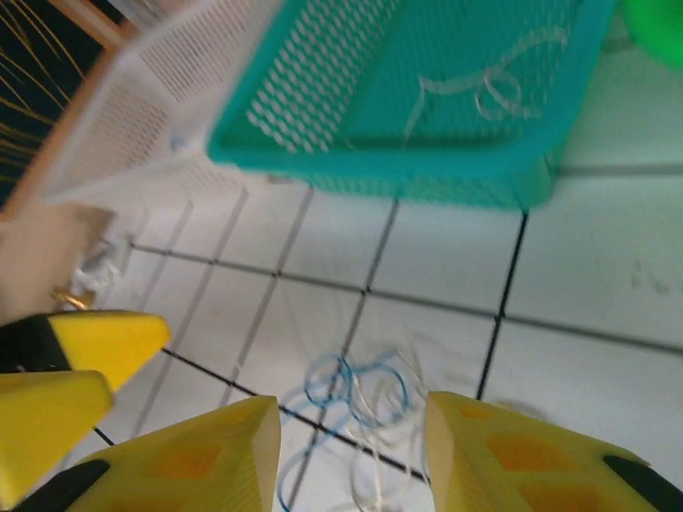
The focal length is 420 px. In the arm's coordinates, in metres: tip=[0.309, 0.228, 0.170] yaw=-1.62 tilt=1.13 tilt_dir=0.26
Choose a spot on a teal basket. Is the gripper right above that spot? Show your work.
Teal basket: pixel (423, 100)
Spot straight below the gripper: (528, 476)
Gap right in the image ≈ -0.014 m
Gap up in the image ≈ 0.286 m
Image right, in the arm's axes = (cos(yaw), sin(yaw)) = (cos(-1.62), sin(-1.62)) = (-0.049, -0.999)
Image up, in the arm's axes = (-sin(yaw), cos(yaw)) = (0.999, -0.049)
Move = gap right × image right + gap up × image up = -0.014 × (-0.049, -0.999) + 0.286 × (0.999, -0.049) = (0.286, 0.000) m
Target = tip + move = (0.309, 0.228) + (0.286, 0.000) = (0.595, 0.228) m
Distance to move = √(0.286² + 0.000²) = 0.286 m
Lined up (within 0.02 m)? 0.286 ≥ 0.02, so no
